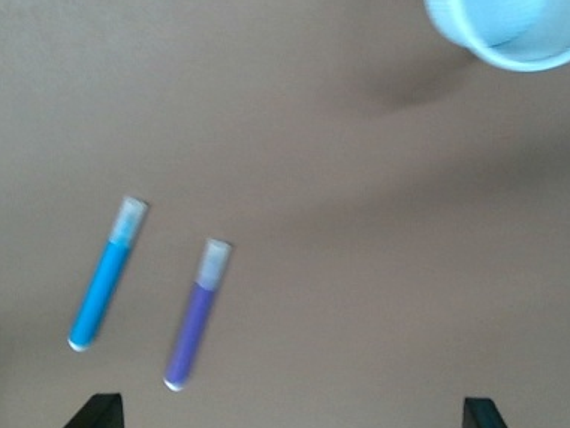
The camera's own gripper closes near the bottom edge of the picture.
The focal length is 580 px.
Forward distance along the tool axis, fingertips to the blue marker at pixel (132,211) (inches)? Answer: around 10.4 in
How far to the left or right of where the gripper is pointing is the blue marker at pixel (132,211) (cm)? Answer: 13.6 cm left
